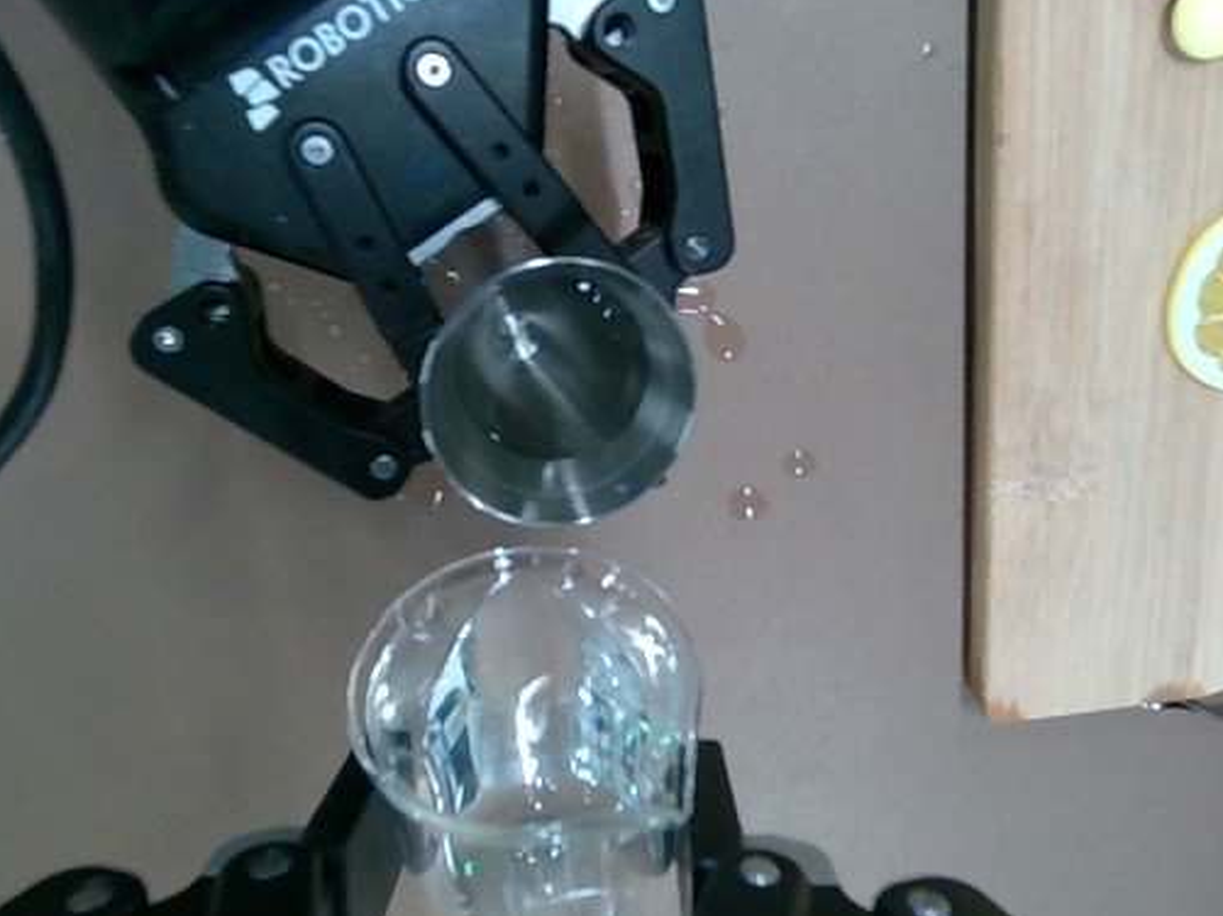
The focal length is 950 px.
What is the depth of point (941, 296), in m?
0.30
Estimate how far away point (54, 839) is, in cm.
35.9
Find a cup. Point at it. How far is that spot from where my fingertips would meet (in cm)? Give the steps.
Where the fingertips would meet: pixel (544, 790), depth ≈ 16.4 cm
Cup: pixel (521, 712), depth ≈ 13.9 cm
Ahead = object depth - fingertip depth = 13.9 - 16.4 = -2.5 cm
Right of the fingertips ≈ -0.2 cm
Down from the fingertips ≈ -2.1 cm
Total distance = √(ahead² + right² + down²) = √((-2.5)² + (-0.2)² + (-2.1)²) = 3.3 cm
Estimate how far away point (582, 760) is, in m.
0.14
